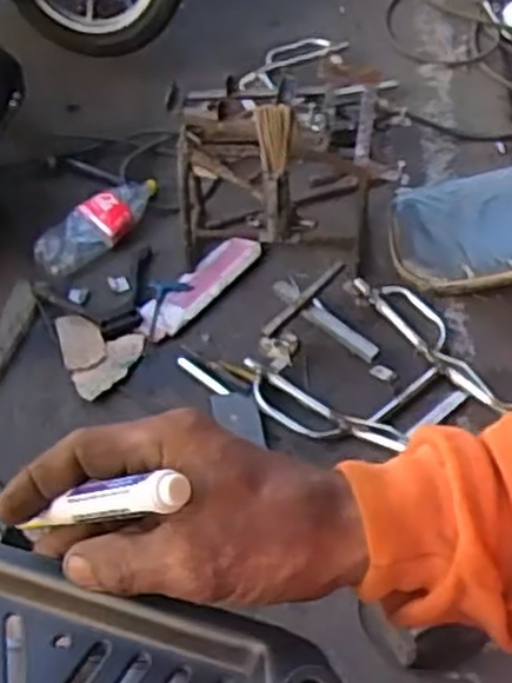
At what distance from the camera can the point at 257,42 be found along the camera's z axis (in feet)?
7.926

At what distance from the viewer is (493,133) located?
2316mm

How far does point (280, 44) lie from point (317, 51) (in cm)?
10.5

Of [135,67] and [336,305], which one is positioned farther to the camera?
[135,67]

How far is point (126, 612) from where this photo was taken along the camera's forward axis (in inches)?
13.31

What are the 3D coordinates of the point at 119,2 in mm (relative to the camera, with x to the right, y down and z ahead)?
(-369, -916, 2335)

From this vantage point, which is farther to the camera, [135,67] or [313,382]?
[135,67]

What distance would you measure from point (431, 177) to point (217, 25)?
2.512 ft

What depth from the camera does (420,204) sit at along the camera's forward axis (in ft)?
6.420

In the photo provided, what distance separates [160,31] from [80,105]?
0.307 metres

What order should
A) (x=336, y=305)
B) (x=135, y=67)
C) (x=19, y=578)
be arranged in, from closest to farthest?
(x=19, y=578), (x=336, y=305), (x=135, y=67)

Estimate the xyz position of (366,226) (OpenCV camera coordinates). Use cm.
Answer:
(25.6, -26.5, 196.6)

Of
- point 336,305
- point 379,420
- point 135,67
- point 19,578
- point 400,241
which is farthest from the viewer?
point 135,67

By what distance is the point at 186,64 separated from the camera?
2.345m

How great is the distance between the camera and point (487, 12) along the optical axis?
2.663 metres

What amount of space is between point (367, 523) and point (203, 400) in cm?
136.3

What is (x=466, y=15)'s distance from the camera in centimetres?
271.2

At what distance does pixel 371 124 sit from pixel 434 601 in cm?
165.6

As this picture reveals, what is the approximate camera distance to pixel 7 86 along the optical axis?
184.3 cm

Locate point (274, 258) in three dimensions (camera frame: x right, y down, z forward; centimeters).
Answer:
(4.2, -18.4, 188.8)

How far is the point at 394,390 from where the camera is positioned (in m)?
1.645

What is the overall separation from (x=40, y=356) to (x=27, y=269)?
0.260 m

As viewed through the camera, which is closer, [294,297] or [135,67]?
[294,297]
